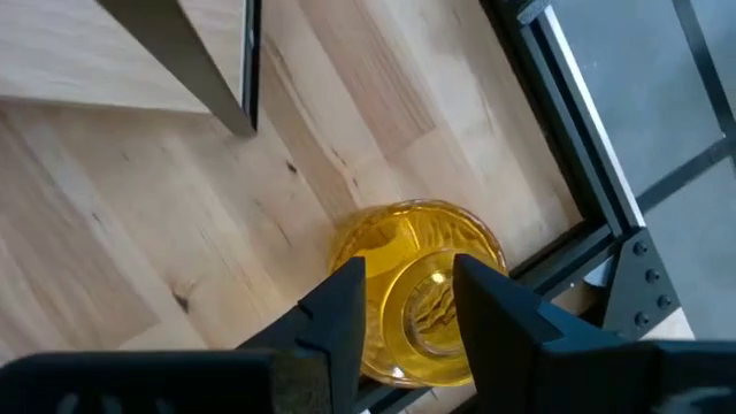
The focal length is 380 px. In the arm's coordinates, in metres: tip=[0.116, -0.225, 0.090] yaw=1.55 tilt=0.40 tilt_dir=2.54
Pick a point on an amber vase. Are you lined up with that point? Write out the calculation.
Amber vase: pixel (416, 301)
Going straight down, the gripper lands at: (389, 258)
Error right in the picture ≈ 0.008 m
Error up in the picture ≈ -0.015 m
Picture right, in the arm's axes = (cos(yaw), sin(yaw)) = (cos(1.55), sin(1.55)) = (0.021, 1.000)
Picture up, in the arm's axes = (-sin(yaw), cos(yaw)) = (-1.000, 0.021)
Move = error right * picture right + error up * picture up = 0.008 * (0.021, 1.000) + (-0.015) * (-1.000, 0.021) = (0.015, 0.008) m
New position = tip + move = (0.116, -0.225) + (0.015, 0.008) = (0.131, -0.217) m
Length of the move = sqrt(0.015^2 + 0.008^2) = 0.017 m
Lined up (within 0.02 m)? 0.017 < 0.02, so yes
